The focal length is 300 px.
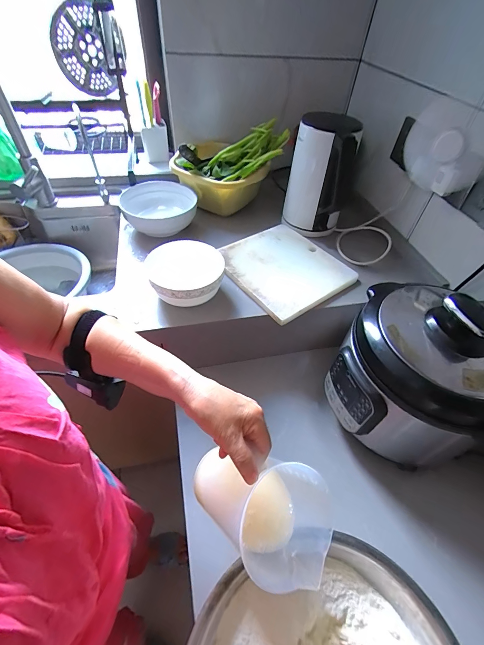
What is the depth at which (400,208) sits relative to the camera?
74.0 centimetres

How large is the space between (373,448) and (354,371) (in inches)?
6.48

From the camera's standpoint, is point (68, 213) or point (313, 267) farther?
point (68, 213)

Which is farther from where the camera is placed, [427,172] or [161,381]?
[427,172]

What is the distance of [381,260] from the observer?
73.7 centimetres

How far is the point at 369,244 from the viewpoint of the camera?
2.408 feet

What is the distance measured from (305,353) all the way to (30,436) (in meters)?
0.603

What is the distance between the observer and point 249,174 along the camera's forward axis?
2.545 feet

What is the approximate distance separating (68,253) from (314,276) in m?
0.685

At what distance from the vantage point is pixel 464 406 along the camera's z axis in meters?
0.394

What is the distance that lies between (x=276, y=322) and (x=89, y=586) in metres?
0.440

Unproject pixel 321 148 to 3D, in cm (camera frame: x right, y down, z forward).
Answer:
(17.7, -38.8, 67.3)

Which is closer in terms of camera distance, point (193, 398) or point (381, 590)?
point (193, 398)

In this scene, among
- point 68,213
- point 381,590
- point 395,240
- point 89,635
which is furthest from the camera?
point 68,213

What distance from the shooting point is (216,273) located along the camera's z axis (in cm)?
62.1

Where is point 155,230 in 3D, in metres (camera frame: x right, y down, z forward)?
(-0.204, -0.218, 0.712)

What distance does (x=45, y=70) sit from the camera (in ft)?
2.524

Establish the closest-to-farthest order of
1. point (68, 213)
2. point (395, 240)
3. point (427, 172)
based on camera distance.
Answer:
point (427, 172) < point (395, 240) < point (68, 213)

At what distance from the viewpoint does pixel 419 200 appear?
673 millimetres

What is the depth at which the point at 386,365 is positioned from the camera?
17.11 inches

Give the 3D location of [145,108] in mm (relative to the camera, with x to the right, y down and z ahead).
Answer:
(-295, -658, 925)

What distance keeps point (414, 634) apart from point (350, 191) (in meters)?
0.861

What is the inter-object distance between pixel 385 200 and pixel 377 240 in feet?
0.526
